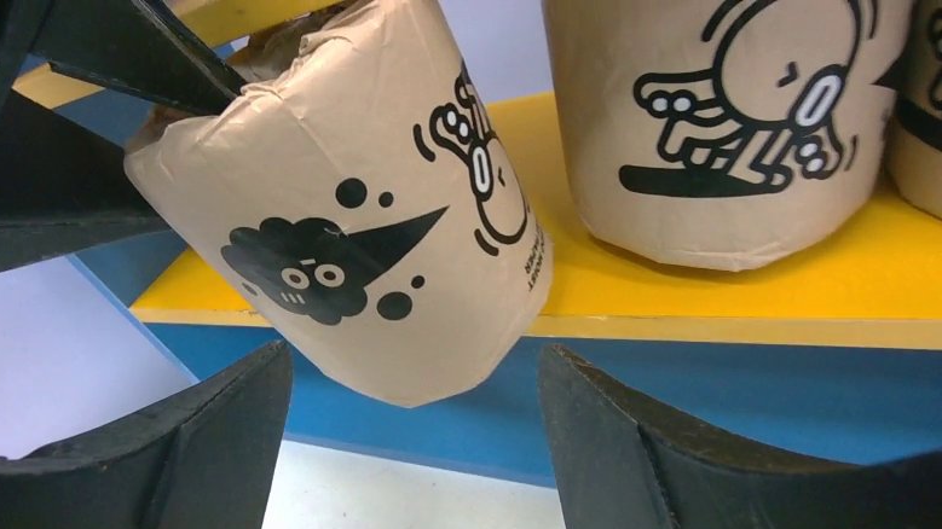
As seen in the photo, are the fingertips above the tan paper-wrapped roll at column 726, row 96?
No
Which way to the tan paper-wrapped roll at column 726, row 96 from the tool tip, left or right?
Right
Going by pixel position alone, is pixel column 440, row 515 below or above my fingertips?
Below
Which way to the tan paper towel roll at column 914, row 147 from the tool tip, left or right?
Right
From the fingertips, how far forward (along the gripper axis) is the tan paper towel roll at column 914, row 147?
About 5.2 centimetres
